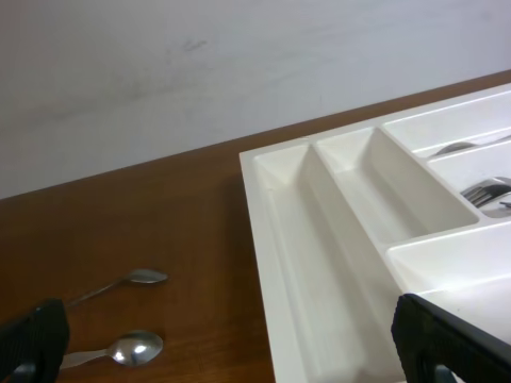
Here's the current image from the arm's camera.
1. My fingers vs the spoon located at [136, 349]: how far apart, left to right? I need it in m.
0.079 metres left
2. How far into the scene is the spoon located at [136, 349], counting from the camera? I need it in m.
0.284 metres
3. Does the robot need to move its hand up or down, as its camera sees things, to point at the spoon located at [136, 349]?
Down
